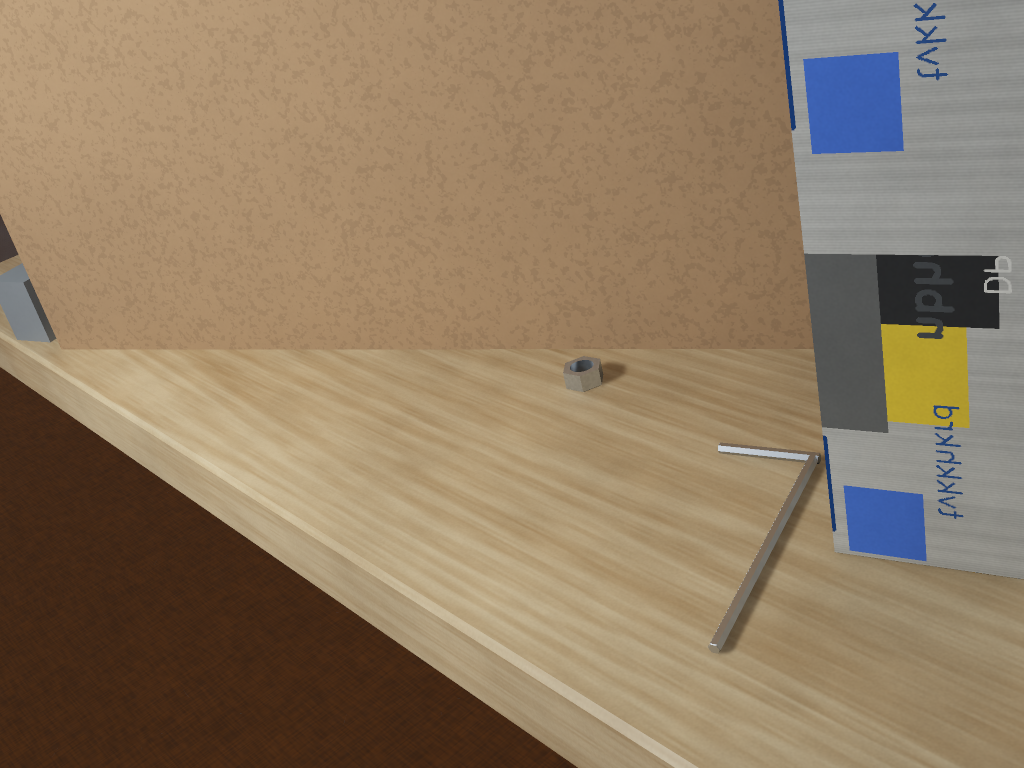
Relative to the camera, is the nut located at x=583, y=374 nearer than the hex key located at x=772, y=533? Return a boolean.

False

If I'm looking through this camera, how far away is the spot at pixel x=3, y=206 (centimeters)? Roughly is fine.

~52 centimetres.

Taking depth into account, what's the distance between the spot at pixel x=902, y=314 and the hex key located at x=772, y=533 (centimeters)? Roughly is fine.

~8 centimetres.

